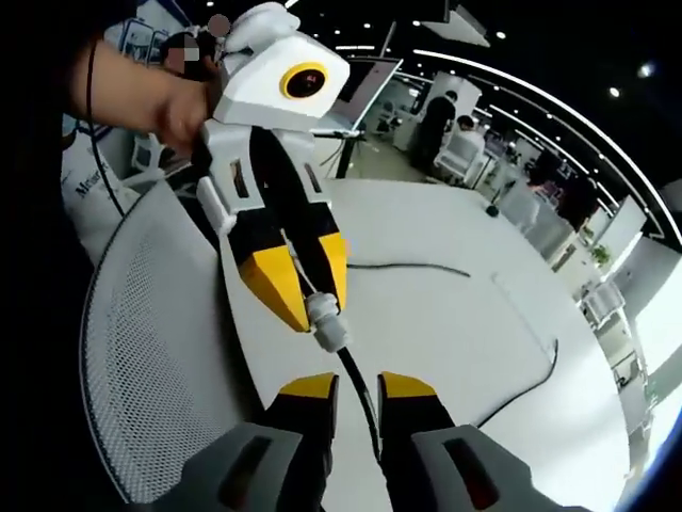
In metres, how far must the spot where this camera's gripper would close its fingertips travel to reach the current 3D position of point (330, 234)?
0.083

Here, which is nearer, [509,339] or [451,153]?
[509,339]

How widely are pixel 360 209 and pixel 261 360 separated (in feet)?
1.315

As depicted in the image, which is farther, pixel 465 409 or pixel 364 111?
pixel 364 111

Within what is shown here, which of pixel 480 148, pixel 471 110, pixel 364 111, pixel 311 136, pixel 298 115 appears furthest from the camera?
pixel 471 110

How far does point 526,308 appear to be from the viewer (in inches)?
18.64

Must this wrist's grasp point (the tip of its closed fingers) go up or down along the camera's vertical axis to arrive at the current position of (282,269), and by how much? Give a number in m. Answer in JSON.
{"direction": "up", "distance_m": 0.060}

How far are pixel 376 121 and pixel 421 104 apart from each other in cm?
125.4

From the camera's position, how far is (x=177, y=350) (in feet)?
0.567

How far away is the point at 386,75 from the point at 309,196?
513 mm

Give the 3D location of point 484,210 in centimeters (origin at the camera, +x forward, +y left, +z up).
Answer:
(85.7, -59.2, 24.1)

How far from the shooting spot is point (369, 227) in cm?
48.9

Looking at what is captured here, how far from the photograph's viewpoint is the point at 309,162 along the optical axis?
0.146 meters

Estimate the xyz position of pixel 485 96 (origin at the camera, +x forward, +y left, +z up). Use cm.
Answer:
(362.7, -330.7, 413.9)

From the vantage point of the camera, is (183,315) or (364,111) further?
(364,111)

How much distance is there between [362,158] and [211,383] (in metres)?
3.085

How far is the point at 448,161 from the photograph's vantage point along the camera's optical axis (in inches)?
91.25

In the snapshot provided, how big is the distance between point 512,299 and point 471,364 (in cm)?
28.0

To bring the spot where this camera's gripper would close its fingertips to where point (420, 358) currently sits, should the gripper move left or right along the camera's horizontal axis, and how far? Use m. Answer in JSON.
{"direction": "right", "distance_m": 0.099}

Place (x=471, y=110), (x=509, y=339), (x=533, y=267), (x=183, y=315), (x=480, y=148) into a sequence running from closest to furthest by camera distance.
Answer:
1. (x=183, y=315)
2. (x=509, y=339)
3. (x=533, y=267)
4. (x=480, y=148)
5. (x=471, y=110)

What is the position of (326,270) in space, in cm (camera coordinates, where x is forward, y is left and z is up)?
(13.2, 1.4, -0.3)

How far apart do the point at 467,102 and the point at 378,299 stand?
18.929 feet

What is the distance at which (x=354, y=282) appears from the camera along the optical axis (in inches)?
14.63

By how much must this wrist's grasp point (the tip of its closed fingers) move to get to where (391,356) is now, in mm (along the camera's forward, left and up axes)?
(171, -53, -67)

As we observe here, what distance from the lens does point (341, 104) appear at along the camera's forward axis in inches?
20.79

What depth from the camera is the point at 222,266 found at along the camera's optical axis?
325 millimetres

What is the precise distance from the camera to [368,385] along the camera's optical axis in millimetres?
259
